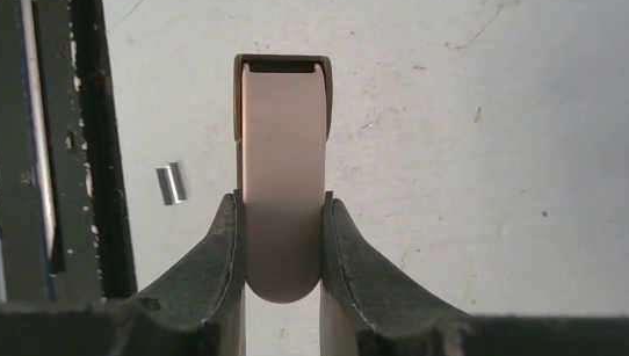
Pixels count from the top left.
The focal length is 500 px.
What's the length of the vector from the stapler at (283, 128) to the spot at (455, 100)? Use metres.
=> roughly 0.138 metres
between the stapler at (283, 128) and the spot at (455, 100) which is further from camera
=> the spot at (455, 100)
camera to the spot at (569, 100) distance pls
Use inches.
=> roughly 8.7 inches
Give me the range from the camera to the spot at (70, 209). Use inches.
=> roughly 14.8 inches
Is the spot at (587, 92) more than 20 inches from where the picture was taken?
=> no
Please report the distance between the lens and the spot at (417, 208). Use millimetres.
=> roughly 255 millimetres
